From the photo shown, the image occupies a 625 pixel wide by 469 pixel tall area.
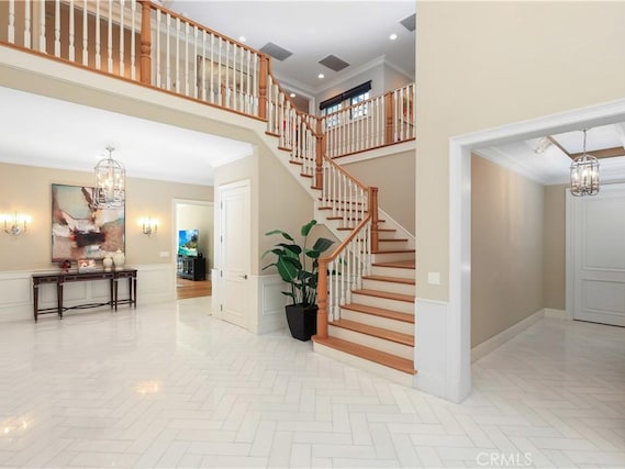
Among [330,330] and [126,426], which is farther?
[330,330]

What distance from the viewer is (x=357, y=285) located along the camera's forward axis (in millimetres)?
4575

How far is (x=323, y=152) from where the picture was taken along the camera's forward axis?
18.9 ft

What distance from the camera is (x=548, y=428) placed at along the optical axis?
256 centimetres

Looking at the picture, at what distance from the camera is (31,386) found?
118 inches

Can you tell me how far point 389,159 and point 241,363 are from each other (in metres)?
4.53

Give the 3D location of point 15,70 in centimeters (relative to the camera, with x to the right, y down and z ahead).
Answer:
(-289, -159, 300)

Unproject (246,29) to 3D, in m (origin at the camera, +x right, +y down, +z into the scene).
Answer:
(-1.43, -4.42, 6.87)

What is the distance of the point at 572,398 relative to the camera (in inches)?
120

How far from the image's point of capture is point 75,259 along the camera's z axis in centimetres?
600

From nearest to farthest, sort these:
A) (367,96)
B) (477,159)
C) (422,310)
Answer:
(422,310) → (477,159) → (367,96)

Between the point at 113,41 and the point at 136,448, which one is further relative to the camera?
the point at 113,41

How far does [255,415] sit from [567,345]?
14.3 ft

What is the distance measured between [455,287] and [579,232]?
4.55 meters

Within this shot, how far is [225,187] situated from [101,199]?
84.4 inches

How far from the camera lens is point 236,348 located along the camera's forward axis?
4.22m

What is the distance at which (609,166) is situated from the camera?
5.38 meters

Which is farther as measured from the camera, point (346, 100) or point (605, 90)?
point (346, 100)

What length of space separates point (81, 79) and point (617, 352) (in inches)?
282

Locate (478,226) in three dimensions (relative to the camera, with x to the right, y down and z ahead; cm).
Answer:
(190, -9, 380)

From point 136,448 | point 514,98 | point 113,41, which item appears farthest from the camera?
point 113,41

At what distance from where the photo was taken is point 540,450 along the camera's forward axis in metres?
2.30

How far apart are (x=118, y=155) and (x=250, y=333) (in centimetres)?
380
